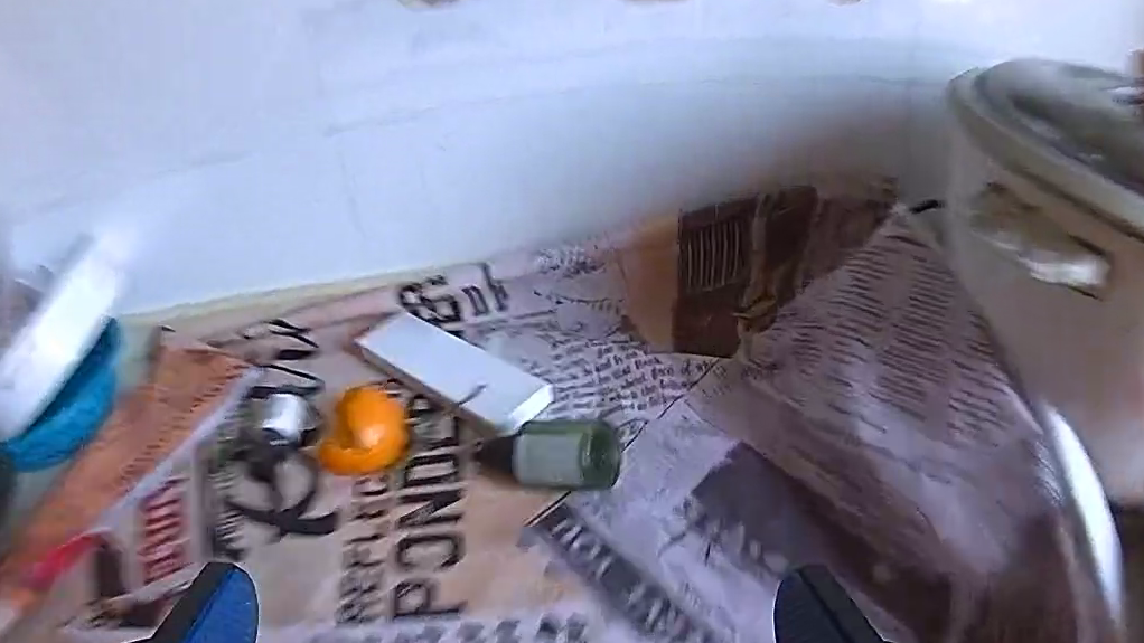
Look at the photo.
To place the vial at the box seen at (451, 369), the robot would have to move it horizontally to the right in the image.
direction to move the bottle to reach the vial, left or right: left
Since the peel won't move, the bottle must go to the left in the image to meet it.
